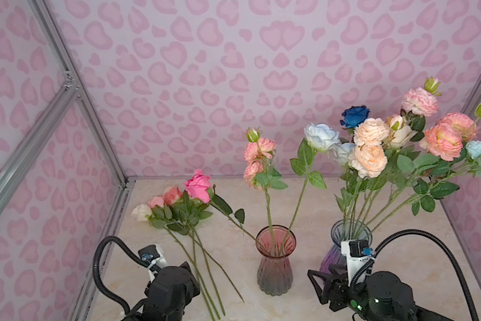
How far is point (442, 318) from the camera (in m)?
0.561
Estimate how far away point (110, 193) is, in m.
1.214
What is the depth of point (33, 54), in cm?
80.6
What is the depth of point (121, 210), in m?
1.171
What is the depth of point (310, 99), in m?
1.033
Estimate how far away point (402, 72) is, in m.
0.964
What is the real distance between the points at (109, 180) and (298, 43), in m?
0.810
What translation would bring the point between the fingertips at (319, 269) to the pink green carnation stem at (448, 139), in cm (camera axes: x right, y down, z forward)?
21.4, -26.8, -14.3
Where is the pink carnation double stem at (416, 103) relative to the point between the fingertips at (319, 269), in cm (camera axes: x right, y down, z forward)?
18.9, -35.7, -7.2
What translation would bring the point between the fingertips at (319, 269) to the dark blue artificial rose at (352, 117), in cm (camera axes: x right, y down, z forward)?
7.9, -35.1, 1.3
